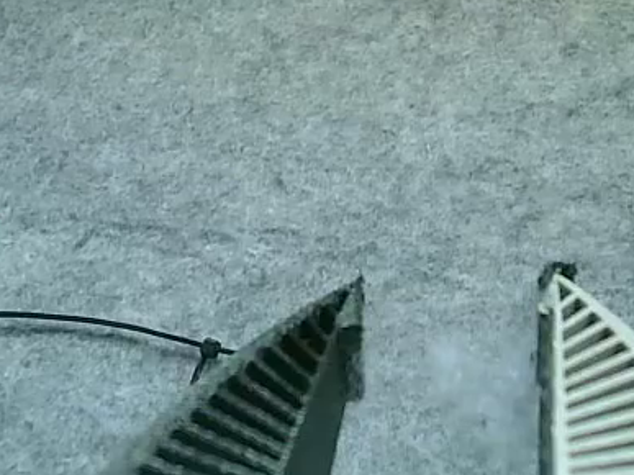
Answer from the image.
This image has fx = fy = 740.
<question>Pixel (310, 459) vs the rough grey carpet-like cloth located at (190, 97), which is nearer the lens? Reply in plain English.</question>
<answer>Looking at pixel (310, 459) and the rough grey carpet-like cloth located at (190, 97), what sits nearer the lens is pixel (310, 459).</answer>
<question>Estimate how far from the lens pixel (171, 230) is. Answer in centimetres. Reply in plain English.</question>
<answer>Pixel (171, 230) appears at a camera distance of 24.9 centimetres.</answer>
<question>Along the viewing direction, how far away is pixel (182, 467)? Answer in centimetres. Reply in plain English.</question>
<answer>Relative to the camera, pixel (182, 467) sits at a depth of 9.4 centimetres.</answer>
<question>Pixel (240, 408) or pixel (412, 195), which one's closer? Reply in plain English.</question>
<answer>Between pixel (240, 408) and pixel (412, 195), the nearer to the camera turns out to be pixel (240, 408).</answer>
